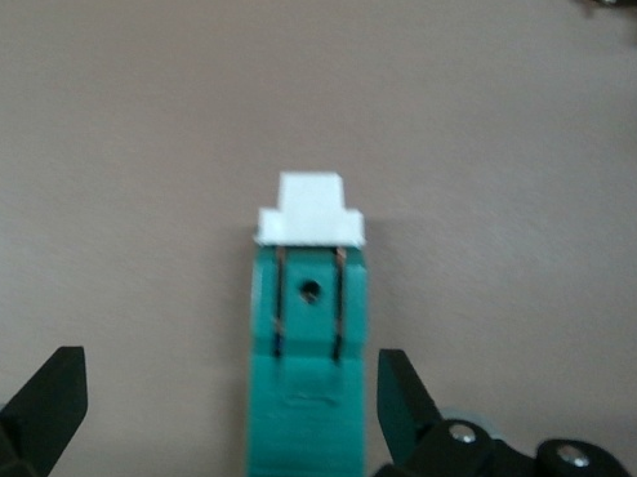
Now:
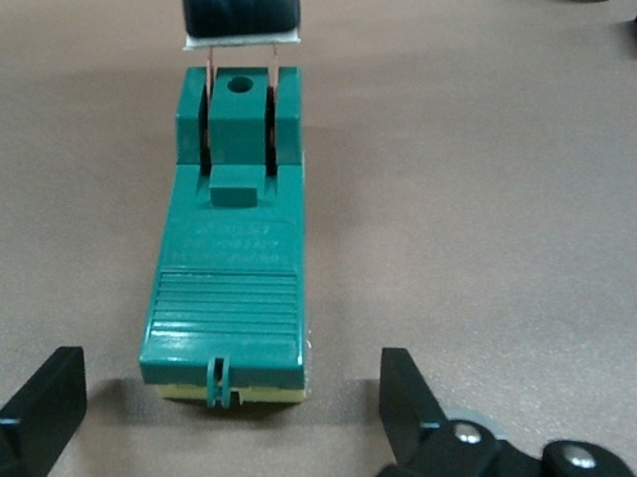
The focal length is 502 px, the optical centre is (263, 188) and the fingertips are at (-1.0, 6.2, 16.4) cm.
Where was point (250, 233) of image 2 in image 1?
[320, 437]
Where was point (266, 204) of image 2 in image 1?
[332, 403]
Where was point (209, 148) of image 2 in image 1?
[281, 336]
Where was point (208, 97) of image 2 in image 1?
[280, 286]
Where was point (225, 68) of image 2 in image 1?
[294, 248]
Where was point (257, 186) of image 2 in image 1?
[324, 379]
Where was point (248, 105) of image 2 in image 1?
[316, 319]
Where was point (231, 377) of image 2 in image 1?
out of view
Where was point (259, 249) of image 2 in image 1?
[328, 453]
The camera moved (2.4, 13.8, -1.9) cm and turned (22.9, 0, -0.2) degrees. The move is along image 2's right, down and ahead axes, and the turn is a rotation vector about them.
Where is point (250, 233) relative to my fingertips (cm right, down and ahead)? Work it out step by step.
In image 1: (320, 437)
Lens distortion: small
Corrected for the turn = (320, 437) rotated by (-22.9, 0, 0.2) degrees = (340, 772)
Disparity in y = 772 − 233 = 539 px
Pixels from centre = 772 − 188 = 584 px
Depth = (focal length × move down − pixels from centre × move ahead) ÷ disparity = (502 × 13.8 − 584 × (-1.9)) ÷ 539 = (6927.6 − (-1109.6)) ÷ 539 = 8037.2 ÷ 539 = 14.9 cm
Right of the camera = (x − centre x) × depth ÷ focal length = (250 − 263) × 14.9 ÷ 502 = -0.4 cm
Down from the camera = (y − centre y) × depth ÷ focal length = (233 − 188) × 14.9 ÷ 502 = 1.3 cm
From the fingertips = (right, down, depth) − fingertips = (-0.4, 1.3, 14.9) − (-1.0, 6.2, 16.4) = (0.6, -4.9, -1.5) cm
Between the fingers? no
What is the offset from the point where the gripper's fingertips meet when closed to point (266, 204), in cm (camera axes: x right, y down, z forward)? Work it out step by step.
In image 1: (332, 403)
Lens distortion: small
Corrected for the turn = (332, 403) rotated by (-22.9, 0, 0.2) degrees = (353, 710)
Disparity in y = 710 − 204 = 506 px
Pixels from centre = 710 − 188 = 522 px
Depth = (focal length × move down − pixels from centre × move ahead) ÷ disparity = (502 × 13.8 − 522 × (-1.9)) ÷ 506 = (6927.6 − (-991.8)) ÷ 506 = 7919.4 ÷ 506 = 15.7 cm
Right of the camera = (x − centre x) × depth ÷ focal length = (266 − 263) × 15.7 ÷ 502 = 0.1 cm
Down from the camera = (y − centre y) × depth ÷ focal length = (204 − 188) × 15.7 ÷ 502 = 0.5 cm
From the fingertips = (right, down, depth) − fingertips = (0.1, 0.5, 15.7) − (-1.0, 6.2, 16.4) = (1.1, -5.7, -0.7) cm
Between the fingers? no
